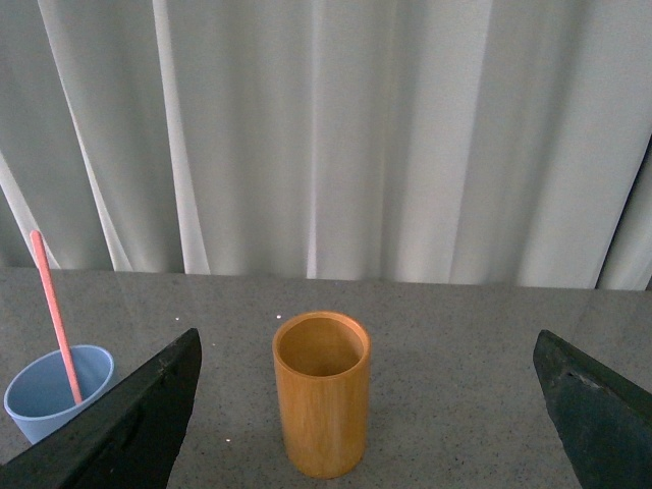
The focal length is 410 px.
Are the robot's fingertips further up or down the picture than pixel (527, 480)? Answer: Up.
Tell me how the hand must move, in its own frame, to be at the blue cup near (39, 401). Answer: Left 10.4 inches, down 8.9 inches and forward 6.5 inches.
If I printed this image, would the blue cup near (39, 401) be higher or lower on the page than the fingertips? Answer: Lower.
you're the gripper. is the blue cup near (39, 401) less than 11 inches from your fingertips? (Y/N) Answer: N.
